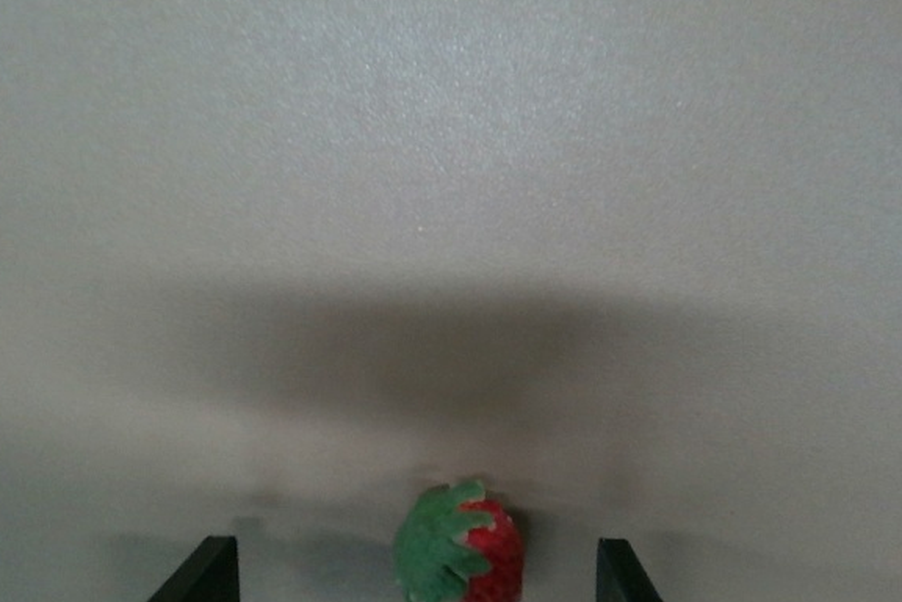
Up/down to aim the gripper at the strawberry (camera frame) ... Up.
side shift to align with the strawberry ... Right by 1.1 centimetres.
